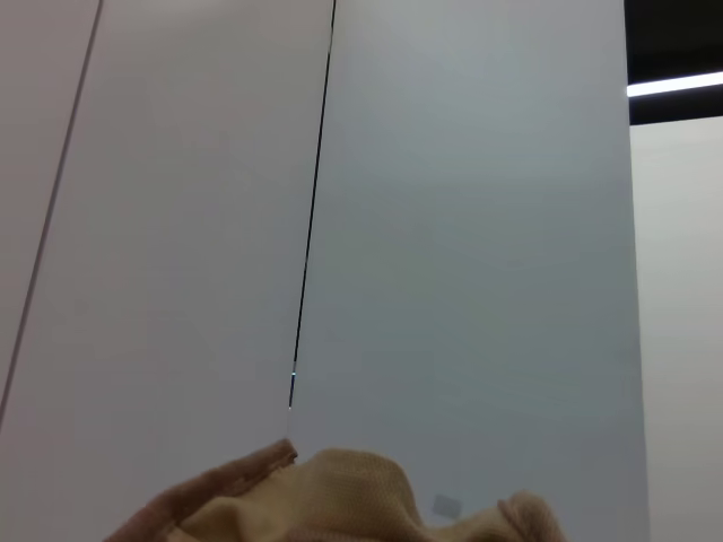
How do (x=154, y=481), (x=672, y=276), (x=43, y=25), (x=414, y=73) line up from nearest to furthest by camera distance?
(x=43, y=25)
(x=154, y=481)
(x=414, y=73)
(x=672, y=276)

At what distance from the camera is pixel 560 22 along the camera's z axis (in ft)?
3.022

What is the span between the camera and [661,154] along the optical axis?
1.843 meters

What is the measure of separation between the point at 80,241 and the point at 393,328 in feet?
1.397

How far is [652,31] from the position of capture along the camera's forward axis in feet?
10.718

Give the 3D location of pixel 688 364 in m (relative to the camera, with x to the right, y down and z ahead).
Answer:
(0.727, 0.196, 1.510)

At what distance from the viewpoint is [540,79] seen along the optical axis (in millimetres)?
903

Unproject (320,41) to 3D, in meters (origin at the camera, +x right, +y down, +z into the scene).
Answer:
(-0.048, -0.331, 0.980)

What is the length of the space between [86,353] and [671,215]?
154.4cm

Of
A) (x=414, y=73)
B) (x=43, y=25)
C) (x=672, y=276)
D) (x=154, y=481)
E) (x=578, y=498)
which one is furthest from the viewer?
(x=672, y=276)

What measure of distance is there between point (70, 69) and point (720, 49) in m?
3.444

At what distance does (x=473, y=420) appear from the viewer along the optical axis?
2.603ft

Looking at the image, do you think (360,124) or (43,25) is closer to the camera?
(43,25)

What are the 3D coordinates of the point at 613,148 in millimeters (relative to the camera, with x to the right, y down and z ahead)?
(316, -153, 844)

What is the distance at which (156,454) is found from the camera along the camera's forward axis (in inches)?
24.29

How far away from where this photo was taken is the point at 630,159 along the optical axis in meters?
0.833

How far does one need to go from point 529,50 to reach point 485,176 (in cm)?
18.8

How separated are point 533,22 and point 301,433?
2.043 feet

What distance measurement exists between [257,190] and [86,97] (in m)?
0.274

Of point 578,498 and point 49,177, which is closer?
point 49,177

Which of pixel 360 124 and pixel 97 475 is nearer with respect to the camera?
pixel 97 475

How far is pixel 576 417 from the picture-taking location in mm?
761

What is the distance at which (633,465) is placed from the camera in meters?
0.728
